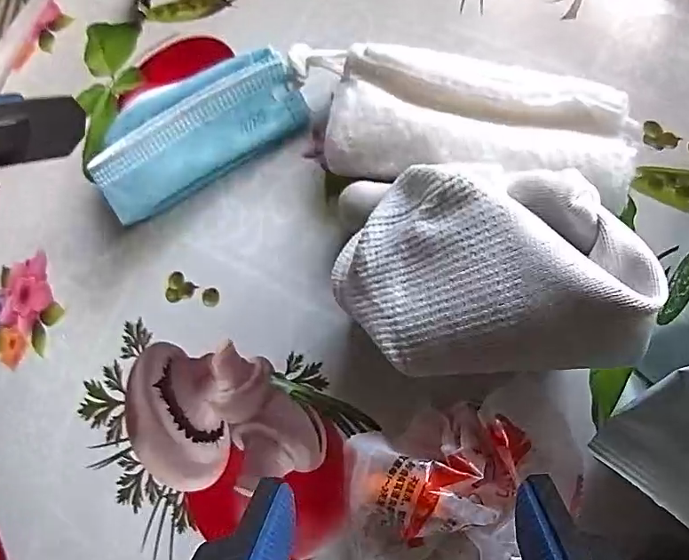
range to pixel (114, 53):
25.6 centimetres
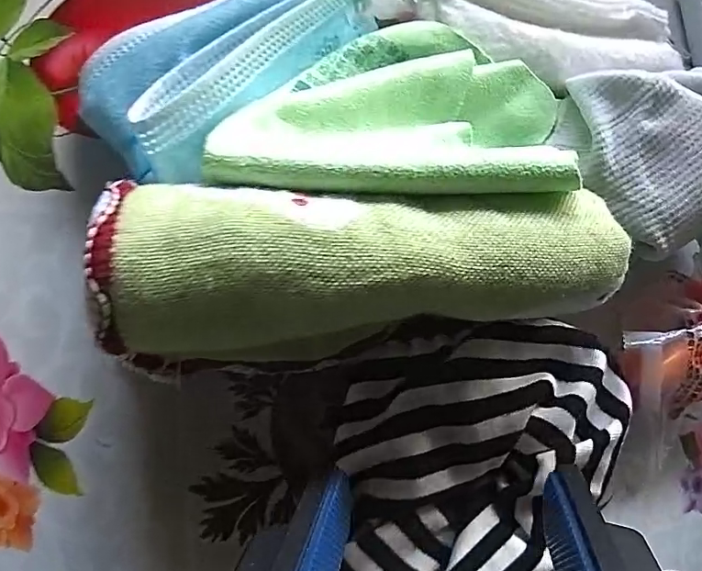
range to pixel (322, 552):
9.5 centimetres
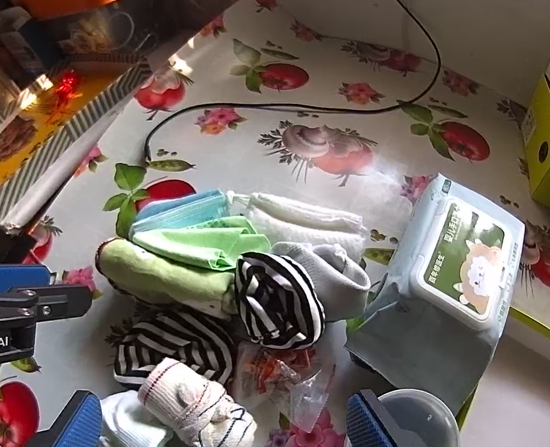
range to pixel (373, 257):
29.9 centimetres
